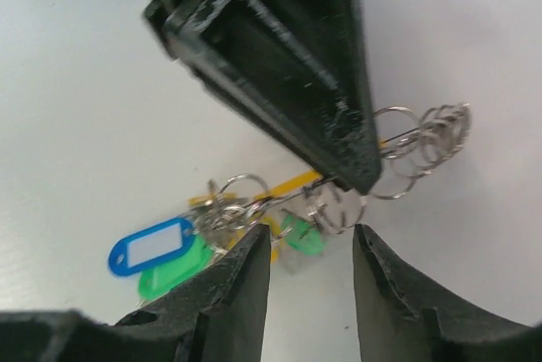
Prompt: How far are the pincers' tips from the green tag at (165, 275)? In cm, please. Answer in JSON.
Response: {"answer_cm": 11.0}

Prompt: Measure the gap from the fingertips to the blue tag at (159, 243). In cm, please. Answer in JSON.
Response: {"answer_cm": 11.5}

